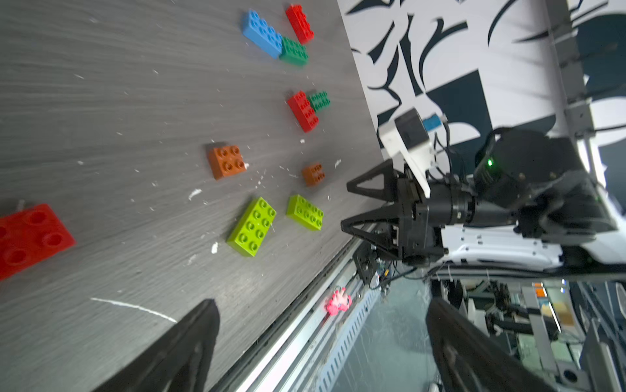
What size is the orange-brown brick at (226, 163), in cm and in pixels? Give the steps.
Actual span: about 3.2 cm
Edges: (222, 147), (230, 175)
Span in the image = sqrt((230 - 222)^2 + (175 - 147)^2) = 29 px
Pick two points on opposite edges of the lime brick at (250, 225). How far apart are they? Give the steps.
Actual span: about 3.6 cm
Edges: (240, 219), (265, 235)
Span in the image = sqrt((265 - 240)^2 + (235 - 219)^2) = 30 px
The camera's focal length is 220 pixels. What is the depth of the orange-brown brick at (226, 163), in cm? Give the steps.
Distance from the camera = focal length * actual span / span in the image = 220 * 3.2 / 29 = 24.3 cm
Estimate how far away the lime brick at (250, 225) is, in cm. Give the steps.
Distance from the camera = focal length * actual span / span in the image = 220 * 3.6 / 30 = 26.4 cm
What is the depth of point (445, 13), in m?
0.596
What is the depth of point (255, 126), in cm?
32.5
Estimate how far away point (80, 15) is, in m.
0.194
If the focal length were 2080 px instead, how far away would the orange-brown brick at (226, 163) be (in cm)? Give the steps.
Distance from the camera = focal length * actual span / span in the image = 2080 * 3.2 / 29 = 229.5 cm
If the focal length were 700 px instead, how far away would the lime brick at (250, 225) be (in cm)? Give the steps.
Distance from the camera = focal length * actual span / span in the image = 700 * 3.6 / 30 = 84.0 cm
